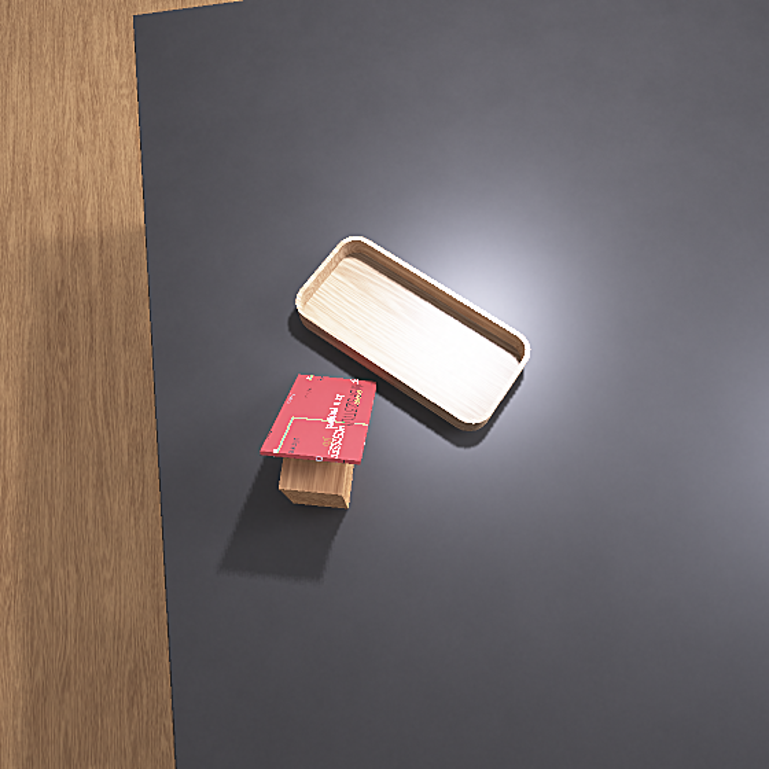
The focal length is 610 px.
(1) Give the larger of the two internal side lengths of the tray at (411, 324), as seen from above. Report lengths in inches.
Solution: 8.4 inches
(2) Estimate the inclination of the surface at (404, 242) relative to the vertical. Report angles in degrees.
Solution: 90°
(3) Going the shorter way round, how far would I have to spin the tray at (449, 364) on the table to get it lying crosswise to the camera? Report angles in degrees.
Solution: 35°
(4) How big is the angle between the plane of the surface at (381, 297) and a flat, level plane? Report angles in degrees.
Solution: 0°
